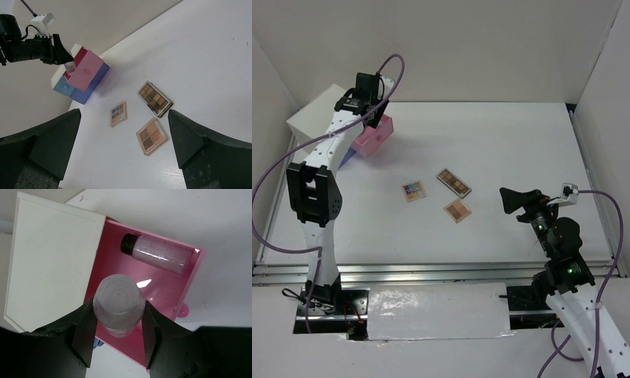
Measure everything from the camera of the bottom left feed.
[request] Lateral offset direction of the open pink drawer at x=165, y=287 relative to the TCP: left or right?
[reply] right
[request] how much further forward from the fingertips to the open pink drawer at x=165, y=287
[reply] 11.0 cm
